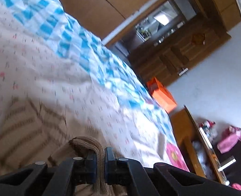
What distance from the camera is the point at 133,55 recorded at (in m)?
4.01

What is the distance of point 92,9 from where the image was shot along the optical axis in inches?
78.70

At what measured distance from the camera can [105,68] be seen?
0.91 m

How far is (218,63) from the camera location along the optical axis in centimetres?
235.4

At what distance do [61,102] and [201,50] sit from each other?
2.75 meters

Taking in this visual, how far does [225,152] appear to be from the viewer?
1.53 m

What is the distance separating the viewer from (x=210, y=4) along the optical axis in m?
2.23

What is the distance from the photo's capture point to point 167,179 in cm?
7.5

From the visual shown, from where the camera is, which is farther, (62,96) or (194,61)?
(194,61)

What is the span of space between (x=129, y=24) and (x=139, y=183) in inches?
115.67

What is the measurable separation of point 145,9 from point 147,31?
2.52 metres

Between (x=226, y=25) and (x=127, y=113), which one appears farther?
(x=226, y=25)

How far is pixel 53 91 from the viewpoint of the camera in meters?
0.42

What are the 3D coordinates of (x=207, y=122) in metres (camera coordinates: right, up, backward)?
(1.078, -0.278, -1.940)

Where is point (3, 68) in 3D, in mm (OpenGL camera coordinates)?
(-247, 67, -308)

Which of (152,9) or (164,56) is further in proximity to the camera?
(164,56)

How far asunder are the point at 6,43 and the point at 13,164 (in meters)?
0.33
